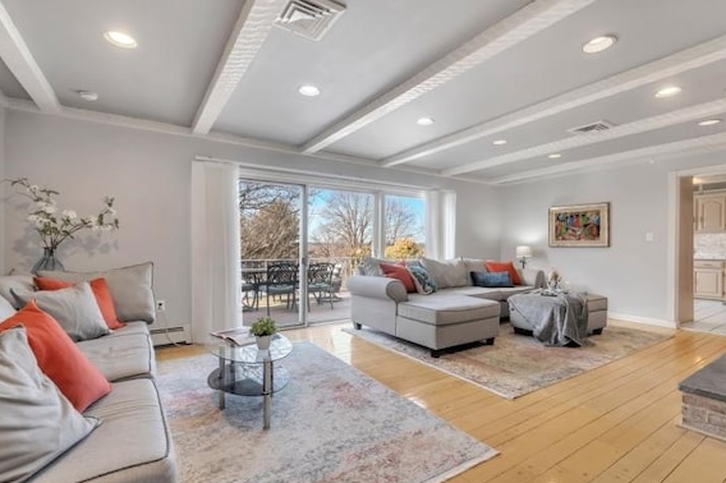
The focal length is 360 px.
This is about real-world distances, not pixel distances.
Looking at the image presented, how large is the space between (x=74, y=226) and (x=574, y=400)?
4.40m

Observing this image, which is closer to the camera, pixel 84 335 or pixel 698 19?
pixel 698 19

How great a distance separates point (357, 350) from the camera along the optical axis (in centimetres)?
366

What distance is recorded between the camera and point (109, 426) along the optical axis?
4.19 feet

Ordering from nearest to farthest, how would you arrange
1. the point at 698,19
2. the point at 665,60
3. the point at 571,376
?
the point at 698,19 → the point at 665,60 → the point at 571,376

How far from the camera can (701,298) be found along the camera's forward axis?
22.3 feet

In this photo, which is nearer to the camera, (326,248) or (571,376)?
(571,376)

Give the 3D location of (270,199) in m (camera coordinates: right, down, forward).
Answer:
(-1.19, -0.53, 4.75)

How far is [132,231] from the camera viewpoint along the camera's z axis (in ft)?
12.3

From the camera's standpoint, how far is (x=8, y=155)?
3.29m

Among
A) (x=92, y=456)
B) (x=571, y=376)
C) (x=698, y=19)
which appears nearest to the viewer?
(x=92, y=456)

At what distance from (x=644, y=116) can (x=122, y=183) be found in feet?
17.0

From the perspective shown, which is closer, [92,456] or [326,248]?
[92,456]

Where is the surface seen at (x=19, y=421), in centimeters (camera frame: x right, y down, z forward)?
(-93, 49, 100)

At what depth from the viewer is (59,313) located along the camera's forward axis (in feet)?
7.53

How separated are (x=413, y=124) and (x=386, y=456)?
3.06m

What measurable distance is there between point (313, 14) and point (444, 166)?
404cm

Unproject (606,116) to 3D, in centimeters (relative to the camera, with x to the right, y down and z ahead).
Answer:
(237, -121, 348)

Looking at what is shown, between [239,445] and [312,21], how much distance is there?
236 centimetres

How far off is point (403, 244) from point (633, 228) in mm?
3250

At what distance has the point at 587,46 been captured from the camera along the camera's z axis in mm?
2243

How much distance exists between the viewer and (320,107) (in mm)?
3381

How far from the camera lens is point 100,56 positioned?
2.54 m
